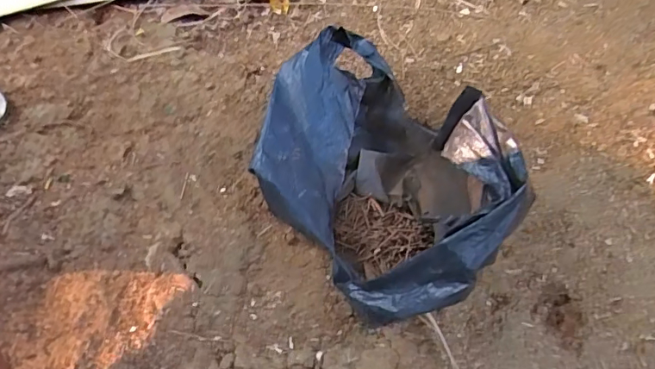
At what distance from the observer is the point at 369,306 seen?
0.36 meters

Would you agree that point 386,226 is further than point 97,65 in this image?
No

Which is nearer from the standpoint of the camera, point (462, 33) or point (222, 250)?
point (222, 250)

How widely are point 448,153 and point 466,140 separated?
1.6 centimetres

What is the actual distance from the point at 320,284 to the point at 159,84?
1.039ft

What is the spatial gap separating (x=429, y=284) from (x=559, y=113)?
329 mm

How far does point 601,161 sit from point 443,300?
302 mm

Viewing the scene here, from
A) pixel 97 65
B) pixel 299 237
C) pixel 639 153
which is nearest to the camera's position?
pixel 299 237

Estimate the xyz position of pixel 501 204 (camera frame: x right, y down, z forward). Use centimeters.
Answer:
(10.7, 1.3, 30.4)

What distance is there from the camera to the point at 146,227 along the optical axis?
0.48m

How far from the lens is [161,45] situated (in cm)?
62.1

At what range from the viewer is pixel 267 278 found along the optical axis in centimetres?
45.7

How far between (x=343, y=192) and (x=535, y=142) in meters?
0.23

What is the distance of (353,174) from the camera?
47.5 cm

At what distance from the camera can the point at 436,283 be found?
0.33 m

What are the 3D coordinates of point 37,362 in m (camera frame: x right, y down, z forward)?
(-0.248, 0.152, 0.419)

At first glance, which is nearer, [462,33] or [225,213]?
[225,213]

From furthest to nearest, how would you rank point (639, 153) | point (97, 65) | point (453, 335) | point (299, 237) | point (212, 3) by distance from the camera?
point (212, 3) → point (97, 65) → point (639, 153) → point (299, 237) → point (453, 335)

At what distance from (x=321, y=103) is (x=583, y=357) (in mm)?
327

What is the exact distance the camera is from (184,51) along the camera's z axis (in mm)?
608

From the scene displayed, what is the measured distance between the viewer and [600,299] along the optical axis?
454 mm

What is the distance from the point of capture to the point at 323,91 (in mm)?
484

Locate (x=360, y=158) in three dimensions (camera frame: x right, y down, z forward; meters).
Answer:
(0.032, -0.026, 0.479)
